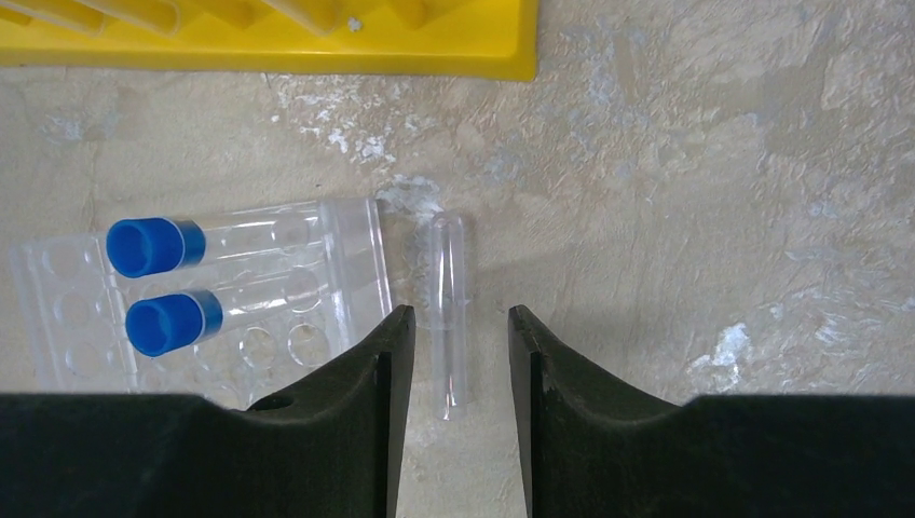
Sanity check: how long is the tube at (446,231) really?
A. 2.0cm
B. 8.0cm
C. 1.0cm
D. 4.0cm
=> B. 8.0cm
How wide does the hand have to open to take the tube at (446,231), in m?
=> 0.014m
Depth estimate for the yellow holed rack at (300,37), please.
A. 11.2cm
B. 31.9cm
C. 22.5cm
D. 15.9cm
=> D. 15.9cm
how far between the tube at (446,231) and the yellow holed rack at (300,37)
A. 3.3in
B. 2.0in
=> A. 3.3in
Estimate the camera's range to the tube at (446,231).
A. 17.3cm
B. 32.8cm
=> A. 17.3cm
